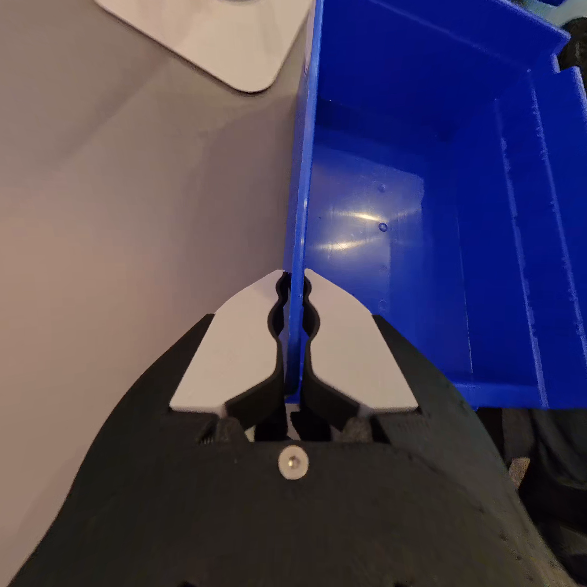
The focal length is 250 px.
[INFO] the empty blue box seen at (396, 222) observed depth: 248 mm
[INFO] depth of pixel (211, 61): 223 mm
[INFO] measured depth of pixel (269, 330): 86 mm
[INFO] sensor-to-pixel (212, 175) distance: 221 mm
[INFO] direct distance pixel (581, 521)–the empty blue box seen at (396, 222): 613 mm
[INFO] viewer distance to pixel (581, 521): 413 mm
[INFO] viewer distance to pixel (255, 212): 229 mm
